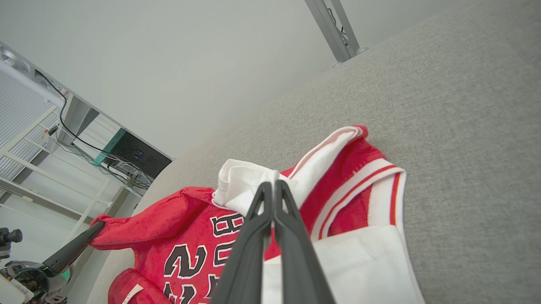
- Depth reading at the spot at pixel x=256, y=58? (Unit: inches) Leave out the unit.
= 25.3
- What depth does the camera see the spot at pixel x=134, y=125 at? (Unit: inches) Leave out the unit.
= 40.3
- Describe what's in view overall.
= A red and white garment with lettering and numbers lies bunched up on a grey fabric-like surface, with dark gripper fingers pointing at it in the foreground. At the left, another dark arm-like device reaches the garment's red end. Behind are a plain pale wall, a metal post, and some cables and a white frame.
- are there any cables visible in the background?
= Yes, dark cables hang at the left side of the background.
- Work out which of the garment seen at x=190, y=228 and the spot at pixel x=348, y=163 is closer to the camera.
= spot at pixel x=348, y=163
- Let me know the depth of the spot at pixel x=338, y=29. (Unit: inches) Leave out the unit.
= 21.4
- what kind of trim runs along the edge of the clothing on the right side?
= It has red and white striped trim.
